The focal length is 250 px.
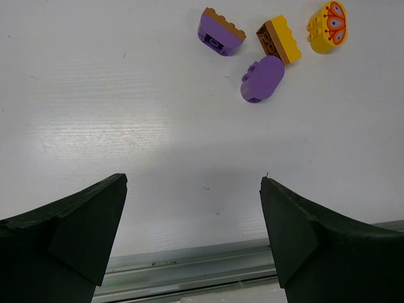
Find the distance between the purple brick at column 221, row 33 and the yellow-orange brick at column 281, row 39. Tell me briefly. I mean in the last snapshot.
Close to 8.3 cm.
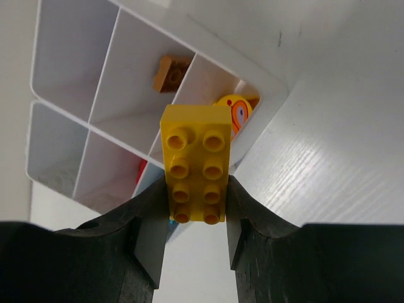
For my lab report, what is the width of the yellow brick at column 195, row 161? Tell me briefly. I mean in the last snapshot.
About 3.1 cm, judging by the image.
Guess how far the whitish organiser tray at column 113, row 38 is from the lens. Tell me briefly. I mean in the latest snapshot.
Roughly 16.2 cm.
